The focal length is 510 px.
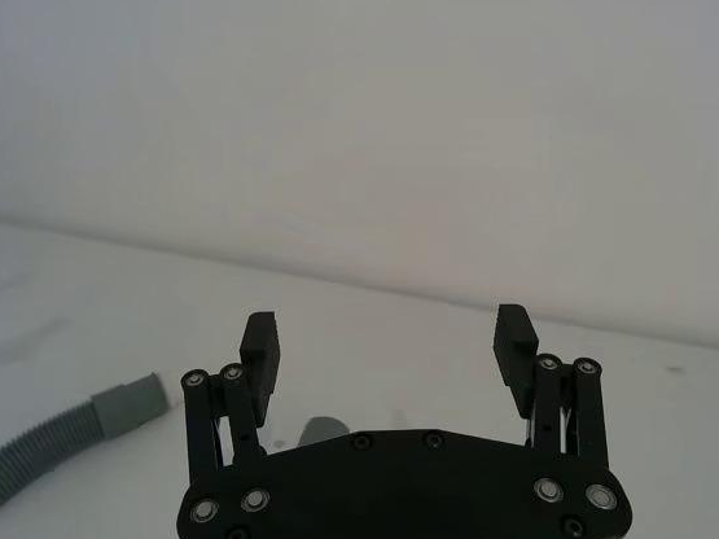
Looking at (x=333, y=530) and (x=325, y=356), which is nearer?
(x=333, y=530)

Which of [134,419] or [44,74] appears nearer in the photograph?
[134,419]

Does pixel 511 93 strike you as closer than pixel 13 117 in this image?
Yes

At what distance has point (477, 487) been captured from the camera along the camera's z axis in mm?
105

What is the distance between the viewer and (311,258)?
0.514 m

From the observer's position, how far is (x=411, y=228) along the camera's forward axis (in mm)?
465

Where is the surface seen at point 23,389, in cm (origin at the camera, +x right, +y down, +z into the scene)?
(-24.1, 8.6, 36.7)

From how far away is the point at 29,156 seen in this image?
0.536 m

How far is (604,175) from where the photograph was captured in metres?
0.385

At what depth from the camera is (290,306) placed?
468 mm

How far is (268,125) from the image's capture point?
0.446 m

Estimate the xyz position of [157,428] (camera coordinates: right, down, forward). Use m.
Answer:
(-0.135, 0.106, 0.342)

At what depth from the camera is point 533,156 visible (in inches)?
15.49

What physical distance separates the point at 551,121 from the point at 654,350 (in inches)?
8.36

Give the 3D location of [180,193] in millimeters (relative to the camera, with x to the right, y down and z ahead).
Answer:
(-180, -76, 513)

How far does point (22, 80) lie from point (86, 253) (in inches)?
6.82

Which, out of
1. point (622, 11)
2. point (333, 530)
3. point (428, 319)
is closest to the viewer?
point (333, 530)

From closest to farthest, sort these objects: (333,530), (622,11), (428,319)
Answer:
1. (333,530)
2. (622,11)
3. (428,319)

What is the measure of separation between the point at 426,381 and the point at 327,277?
0.555 feet

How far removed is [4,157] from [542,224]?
0.555 m

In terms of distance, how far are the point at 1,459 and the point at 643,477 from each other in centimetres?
38.2

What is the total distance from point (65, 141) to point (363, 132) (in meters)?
0.314

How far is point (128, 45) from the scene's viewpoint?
44.2cm
